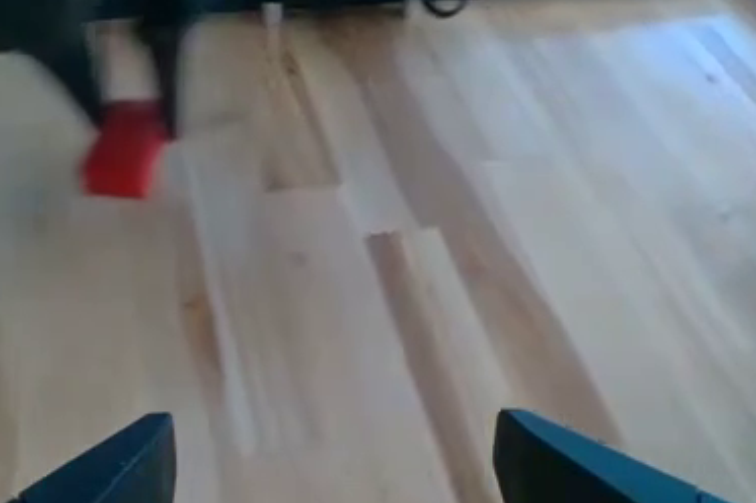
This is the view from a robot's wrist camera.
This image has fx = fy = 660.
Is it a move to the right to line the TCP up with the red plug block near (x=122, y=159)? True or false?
False.
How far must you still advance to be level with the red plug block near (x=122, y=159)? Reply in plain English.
Moving straight along its axis, the tool tip reaches the level of the red plug block near (x=122, y=159) after 8.8 inches.
